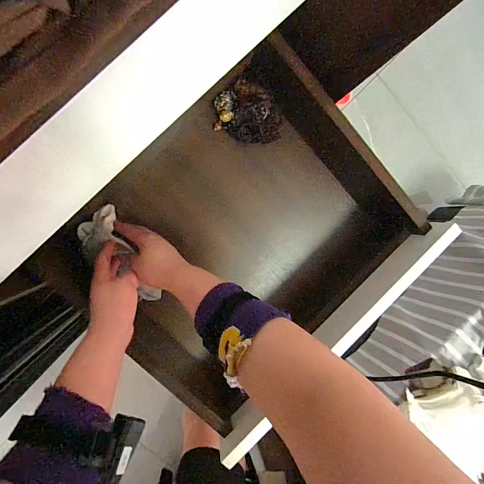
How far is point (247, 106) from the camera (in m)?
0.472
